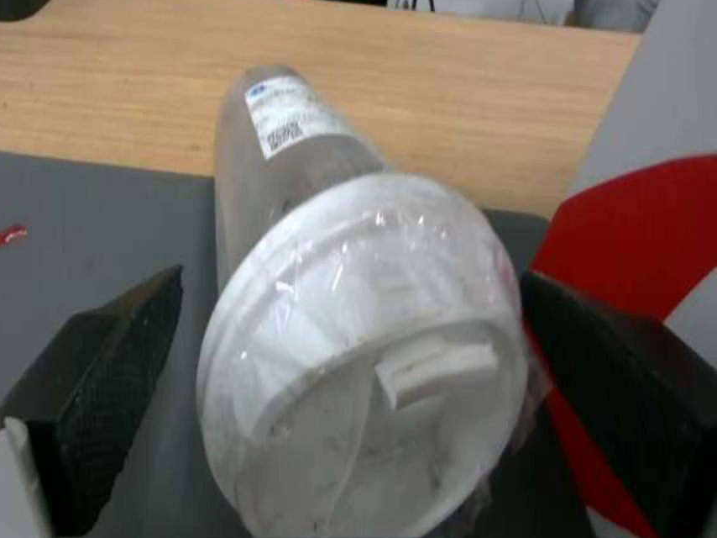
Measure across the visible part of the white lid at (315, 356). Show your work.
Real size ≈ 7.3 cm
Endpoints: (201, 356), (522, 356)
Size in pixels = 522 − 201 = 321 px
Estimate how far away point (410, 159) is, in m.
0.255
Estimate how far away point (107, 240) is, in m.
0.203
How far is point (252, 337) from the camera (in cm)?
8.4
